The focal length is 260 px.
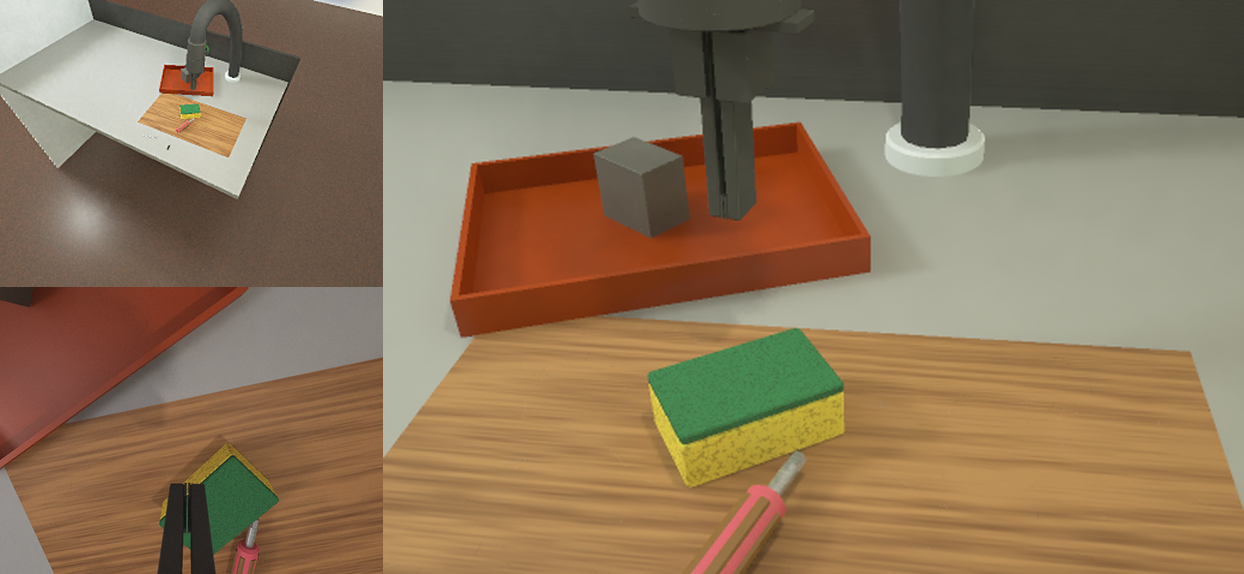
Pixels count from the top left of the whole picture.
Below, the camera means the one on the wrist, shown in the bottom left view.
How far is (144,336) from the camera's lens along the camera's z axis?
0.230 meters

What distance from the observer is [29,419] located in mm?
252

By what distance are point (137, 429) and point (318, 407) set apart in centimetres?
17.6

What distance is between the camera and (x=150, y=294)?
0.220m

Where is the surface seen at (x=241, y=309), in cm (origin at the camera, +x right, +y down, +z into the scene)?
(4.3, -10.3, 22.6)

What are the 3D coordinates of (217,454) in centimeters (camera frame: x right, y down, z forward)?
(2.5, 2.4, 25.6)

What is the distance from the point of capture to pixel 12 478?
0.896ft

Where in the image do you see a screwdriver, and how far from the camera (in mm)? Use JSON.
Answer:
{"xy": [246, 556], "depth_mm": 275}

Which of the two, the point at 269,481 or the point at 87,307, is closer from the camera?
the point at 87,307

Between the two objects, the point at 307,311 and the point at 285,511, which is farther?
the point at 285,511

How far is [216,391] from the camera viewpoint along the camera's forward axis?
0.809 feet

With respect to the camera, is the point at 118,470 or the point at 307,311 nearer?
the point at 307,311

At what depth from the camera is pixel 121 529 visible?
0.958 feet

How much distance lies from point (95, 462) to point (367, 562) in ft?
1.075

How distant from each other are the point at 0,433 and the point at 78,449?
74 mm

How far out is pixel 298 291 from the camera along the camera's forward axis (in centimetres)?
22.2

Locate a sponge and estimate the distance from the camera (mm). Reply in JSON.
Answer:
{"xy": [229, 495], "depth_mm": 236}

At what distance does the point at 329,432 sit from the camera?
25.8 centimetres

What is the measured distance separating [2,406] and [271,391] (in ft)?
0.826
